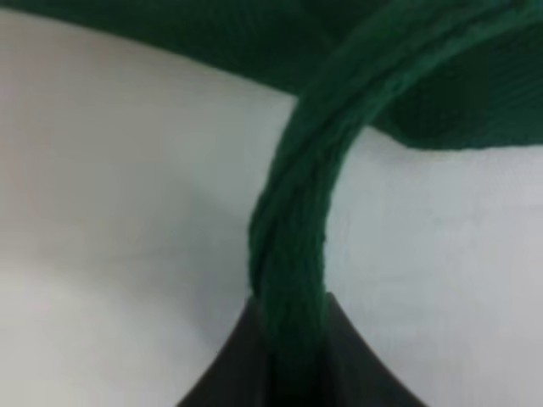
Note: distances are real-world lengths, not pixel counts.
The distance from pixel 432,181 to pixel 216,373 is 9.3 cm.
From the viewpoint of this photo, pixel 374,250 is 15.8 cm away.
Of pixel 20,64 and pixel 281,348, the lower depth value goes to pixel 281,348.
